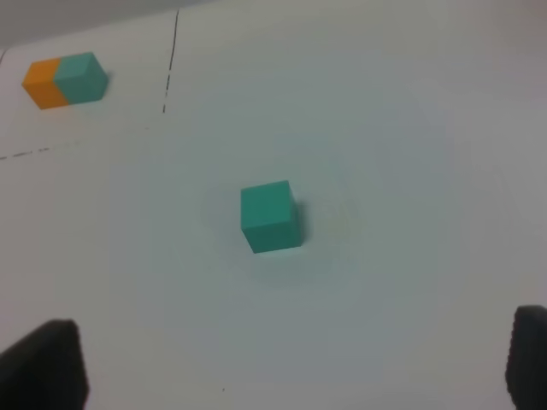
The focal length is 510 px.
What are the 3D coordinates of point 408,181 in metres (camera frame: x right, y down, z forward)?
(0.111, -0.022, 0.417)

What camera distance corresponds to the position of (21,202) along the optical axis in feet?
1.621

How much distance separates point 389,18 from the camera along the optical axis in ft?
1.818

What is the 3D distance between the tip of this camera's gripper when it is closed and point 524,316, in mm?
51

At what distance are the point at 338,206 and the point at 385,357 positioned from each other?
0.129m

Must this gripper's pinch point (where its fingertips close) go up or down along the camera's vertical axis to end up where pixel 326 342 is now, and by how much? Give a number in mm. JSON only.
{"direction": "down", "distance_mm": 60}

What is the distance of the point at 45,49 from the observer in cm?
65.7

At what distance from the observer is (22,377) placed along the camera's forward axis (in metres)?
0.094

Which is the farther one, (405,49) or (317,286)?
(405,49)

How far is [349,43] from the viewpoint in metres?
0.542

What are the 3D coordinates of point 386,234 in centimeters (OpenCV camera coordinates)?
(8.7, 2.0, 39.0)

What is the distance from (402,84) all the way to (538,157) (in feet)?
0.462

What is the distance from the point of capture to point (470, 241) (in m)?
0.373

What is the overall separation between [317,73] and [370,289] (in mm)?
252

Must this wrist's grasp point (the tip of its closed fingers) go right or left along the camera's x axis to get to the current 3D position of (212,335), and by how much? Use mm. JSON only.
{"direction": "left", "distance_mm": 47}

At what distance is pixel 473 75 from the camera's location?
1.562 feet

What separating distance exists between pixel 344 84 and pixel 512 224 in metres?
0.213

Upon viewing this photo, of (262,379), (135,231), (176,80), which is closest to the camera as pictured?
(262,379)

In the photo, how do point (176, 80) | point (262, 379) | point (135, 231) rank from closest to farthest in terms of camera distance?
point (262, 379), point (135, 231), point (176, 80)

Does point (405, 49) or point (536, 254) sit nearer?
point (536, 254)

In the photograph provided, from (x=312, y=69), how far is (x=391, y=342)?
300 millimetres

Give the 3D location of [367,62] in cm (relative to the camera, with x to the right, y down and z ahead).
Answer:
(9.6, -14.6, 51.8)

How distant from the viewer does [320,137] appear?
1.532 feet

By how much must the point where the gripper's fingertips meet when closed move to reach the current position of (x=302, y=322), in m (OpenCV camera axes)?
(0.017, 0.049, 0.240)

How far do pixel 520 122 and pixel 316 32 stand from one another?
0.785ft

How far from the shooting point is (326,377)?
33.4cm

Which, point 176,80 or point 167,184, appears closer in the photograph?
point 167,184
